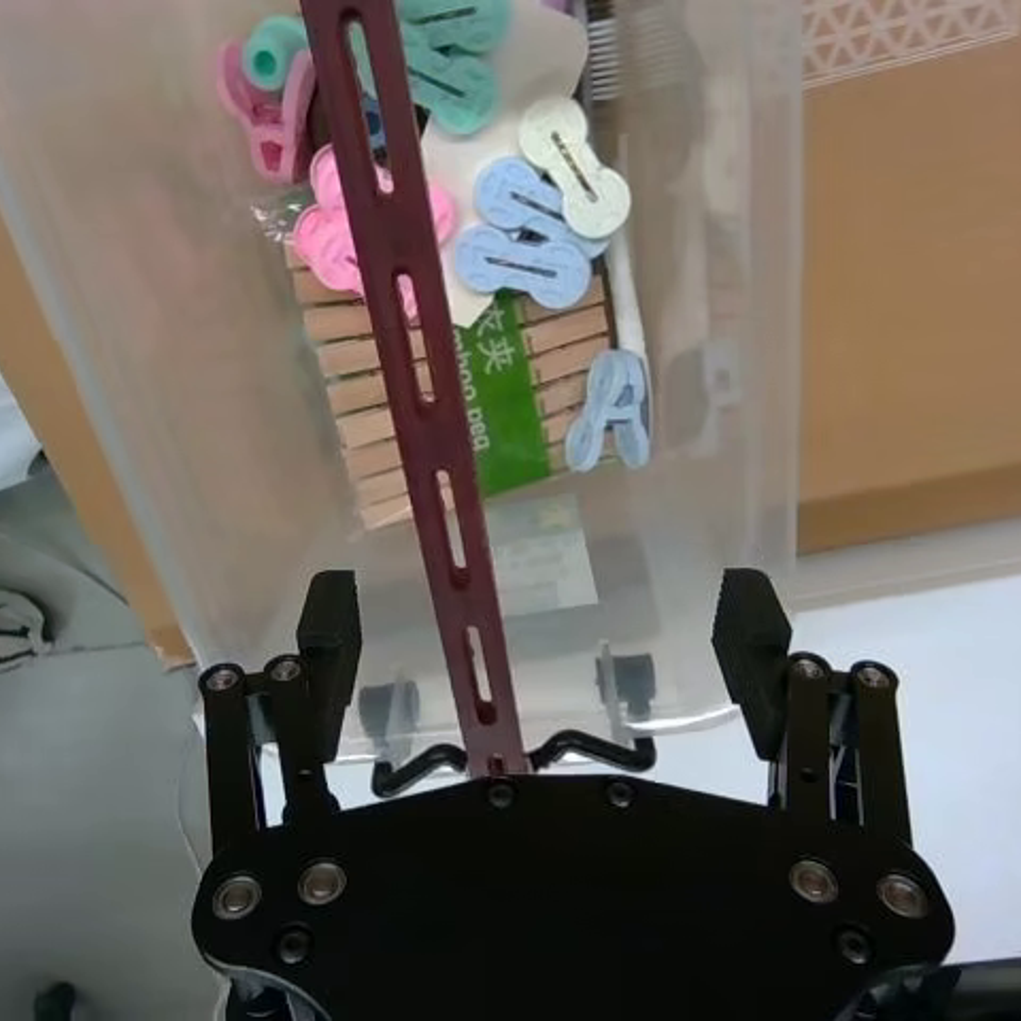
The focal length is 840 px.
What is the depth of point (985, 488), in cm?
40.0
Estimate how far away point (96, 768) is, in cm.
126.2
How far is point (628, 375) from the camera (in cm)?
34.4
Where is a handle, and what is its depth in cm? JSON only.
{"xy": [437, 456], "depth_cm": 20.0}
